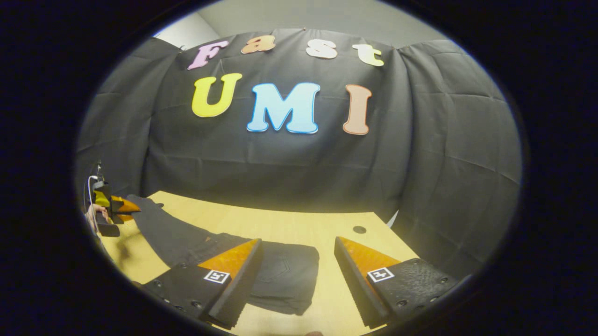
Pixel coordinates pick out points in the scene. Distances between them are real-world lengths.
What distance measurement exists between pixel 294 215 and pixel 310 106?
59.6cm

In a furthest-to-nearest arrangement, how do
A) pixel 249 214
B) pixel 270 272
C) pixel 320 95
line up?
pixel 320 95
pixel 249 214
pixel 270 272

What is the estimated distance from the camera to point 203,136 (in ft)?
2.325

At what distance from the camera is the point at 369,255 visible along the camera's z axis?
9.5 cm

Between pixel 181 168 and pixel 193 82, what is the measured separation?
68.3 cm

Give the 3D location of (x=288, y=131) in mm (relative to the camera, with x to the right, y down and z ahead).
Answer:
(-59, -226, 710)

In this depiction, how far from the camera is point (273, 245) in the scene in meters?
0.391

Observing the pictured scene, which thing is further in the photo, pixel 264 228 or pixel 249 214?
pixel 249 214

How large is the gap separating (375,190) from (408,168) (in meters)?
0.258

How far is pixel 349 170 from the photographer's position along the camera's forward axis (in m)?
0.776

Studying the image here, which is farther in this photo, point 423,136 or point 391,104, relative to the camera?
point 391,104

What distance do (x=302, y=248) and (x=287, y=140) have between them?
1.800ft

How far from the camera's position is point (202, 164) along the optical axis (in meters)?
0.735

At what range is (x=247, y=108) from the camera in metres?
0.692

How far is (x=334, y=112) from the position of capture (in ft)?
2.279

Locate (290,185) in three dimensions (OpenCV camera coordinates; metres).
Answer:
(-0.049, 0.078, 0.764)

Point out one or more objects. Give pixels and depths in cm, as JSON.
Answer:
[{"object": "jeans", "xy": [280, 275], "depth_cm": 26.7}]

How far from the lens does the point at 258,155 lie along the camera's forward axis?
2.386ft
